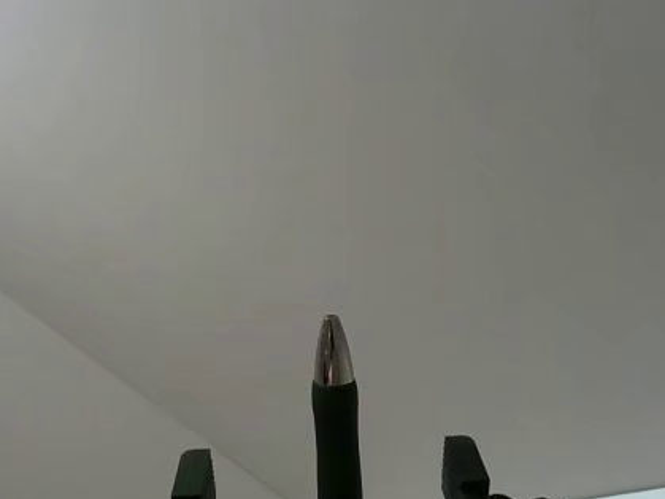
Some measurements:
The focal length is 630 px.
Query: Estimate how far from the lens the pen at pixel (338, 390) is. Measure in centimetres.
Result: 14.7 centimetres.
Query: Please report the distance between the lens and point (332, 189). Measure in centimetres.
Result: 41.3 centimetres.
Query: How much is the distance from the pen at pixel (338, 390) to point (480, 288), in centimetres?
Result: 28.6 centimetres.
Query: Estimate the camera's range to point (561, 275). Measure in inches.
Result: 14.9 inches.
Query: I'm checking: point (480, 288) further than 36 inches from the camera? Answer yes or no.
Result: No.
